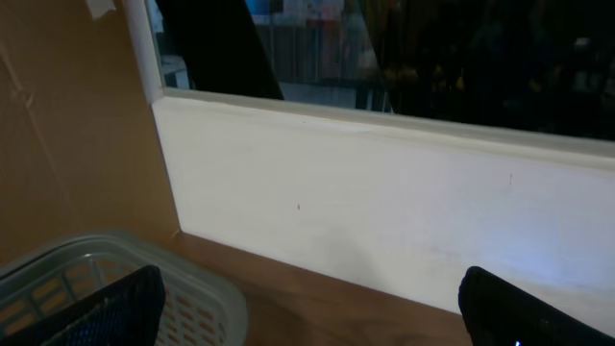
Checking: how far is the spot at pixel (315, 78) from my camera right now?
Looks like 0.575 meters.
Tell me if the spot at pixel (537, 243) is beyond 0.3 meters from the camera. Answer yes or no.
Yes.
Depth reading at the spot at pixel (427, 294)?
The depth is 0.642 meters.
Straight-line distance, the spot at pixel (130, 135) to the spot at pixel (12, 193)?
I'd say 0.222 meters.
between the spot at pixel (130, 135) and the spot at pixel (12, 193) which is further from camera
The spot at pixel (130, 135) sits farther back.
